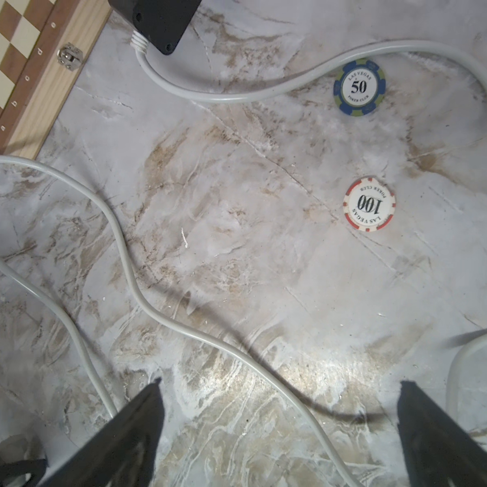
The white poker chip at (369, 200) is positioned to the gripper's right.
Taken left-right from the claw, the blue poker chip at (361, 83) is located 6.1 cm right.
The camera sees the white poker chip at (369, 200) at a depth of 21.7 cm.
Counting only the direction the gripper points, the blue poker chip at (361, 83) is ahead of the jaw tips by 18.2 cm.
